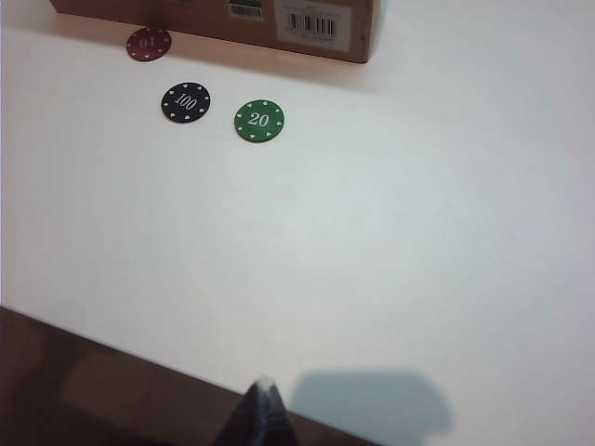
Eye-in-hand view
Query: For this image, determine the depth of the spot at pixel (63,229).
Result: Approximately 0.298 meters
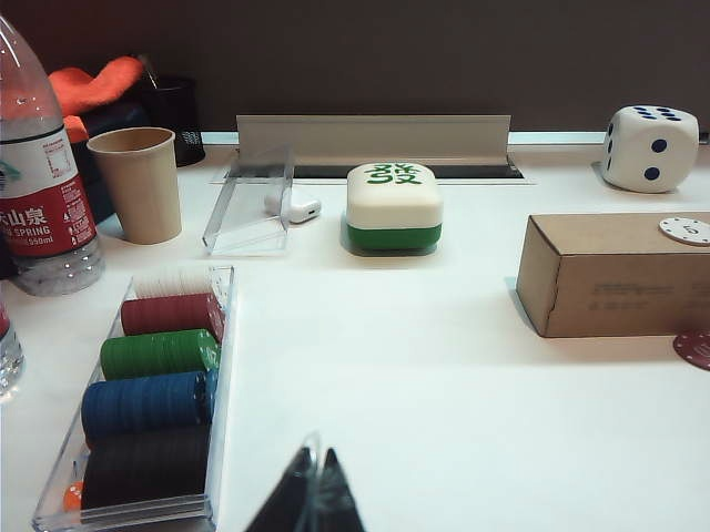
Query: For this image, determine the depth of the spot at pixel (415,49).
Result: Approximately 0.670 meters
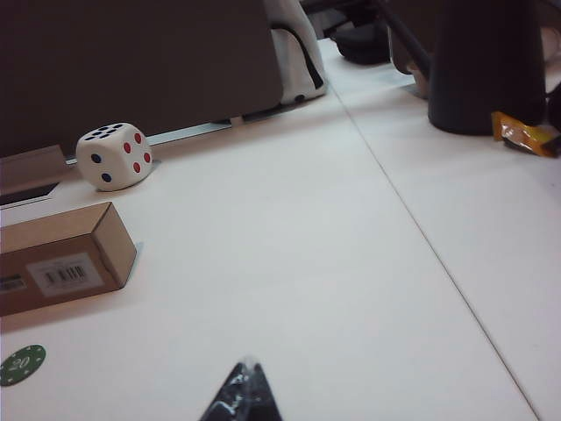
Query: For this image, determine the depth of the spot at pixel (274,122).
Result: Approximately 0.739 meters
